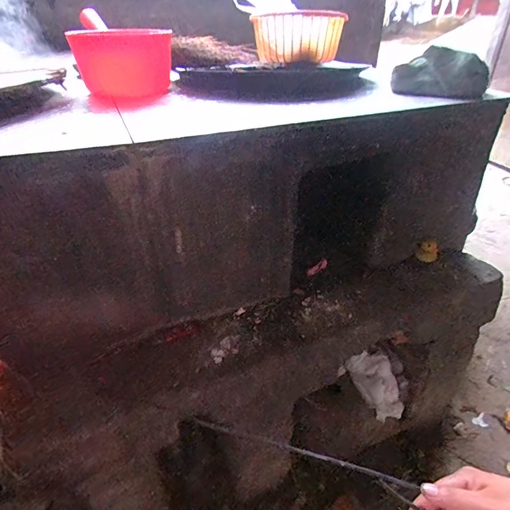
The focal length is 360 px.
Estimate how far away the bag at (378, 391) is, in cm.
80.8
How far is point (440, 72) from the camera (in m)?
0.631
